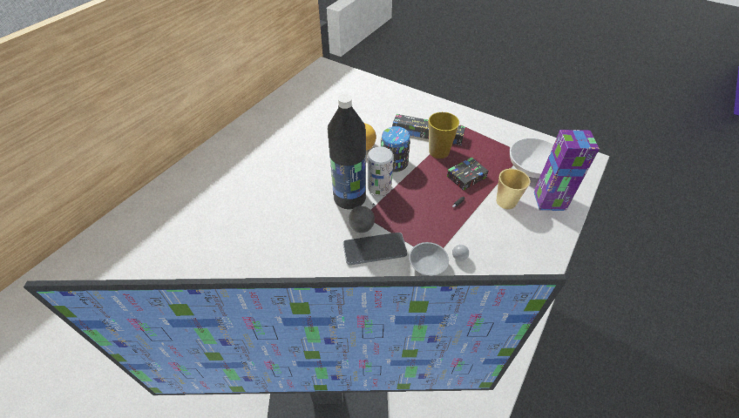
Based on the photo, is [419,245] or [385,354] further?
[419,245]

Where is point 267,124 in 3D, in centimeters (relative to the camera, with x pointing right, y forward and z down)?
(-32.1, 133.5, -26.6)

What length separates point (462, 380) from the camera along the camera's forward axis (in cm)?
66.6

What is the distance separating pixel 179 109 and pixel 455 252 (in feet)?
2.71

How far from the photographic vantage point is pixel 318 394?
74.0cm

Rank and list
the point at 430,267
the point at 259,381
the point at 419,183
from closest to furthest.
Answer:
the point at 259,381 → the point at 430,267 → the point at 419,183

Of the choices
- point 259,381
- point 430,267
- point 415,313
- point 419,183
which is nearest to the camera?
point 415,313

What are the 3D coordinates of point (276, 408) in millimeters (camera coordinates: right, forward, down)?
(-170, 775, 366)

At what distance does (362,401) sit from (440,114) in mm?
780

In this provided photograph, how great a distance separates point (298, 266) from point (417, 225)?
31.3cm

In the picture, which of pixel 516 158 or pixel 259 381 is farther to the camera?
pixel 516 158

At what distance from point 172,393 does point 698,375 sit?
6.578ft

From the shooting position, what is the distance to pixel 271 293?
0.45 m

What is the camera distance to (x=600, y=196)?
2.39 m

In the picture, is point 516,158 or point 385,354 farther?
point 516,158

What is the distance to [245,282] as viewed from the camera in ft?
1.44

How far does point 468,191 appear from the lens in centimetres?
114.7

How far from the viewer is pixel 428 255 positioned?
100.3 cm

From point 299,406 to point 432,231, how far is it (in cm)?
50.5

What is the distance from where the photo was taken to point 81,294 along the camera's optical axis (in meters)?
0.45

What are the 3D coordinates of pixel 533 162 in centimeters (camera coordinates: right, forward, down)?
(47.3, 121.6, -13.4)

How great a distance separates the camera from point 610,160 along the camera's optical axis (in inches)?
101.60

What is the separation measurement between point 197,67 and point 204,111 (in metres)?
0.13
